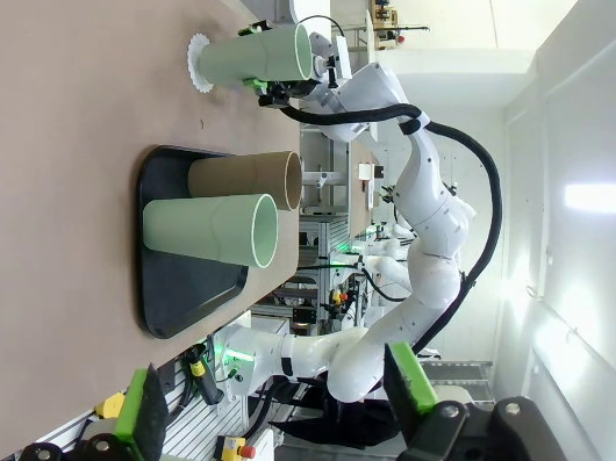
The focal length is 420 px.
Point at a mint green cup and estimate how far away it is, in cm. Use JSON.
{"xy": [233, 230], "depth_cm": 43.5}
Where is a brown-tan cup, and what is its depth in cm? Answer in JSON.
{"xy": [258, 173], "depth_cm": 56.5}
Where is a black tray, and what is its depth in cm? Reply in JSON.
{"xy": [181, 288], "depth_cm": 60.6}
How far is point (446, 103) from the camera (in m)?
4.507
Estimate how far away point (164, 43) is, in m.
0.511
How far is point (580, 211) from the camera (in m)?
2.853
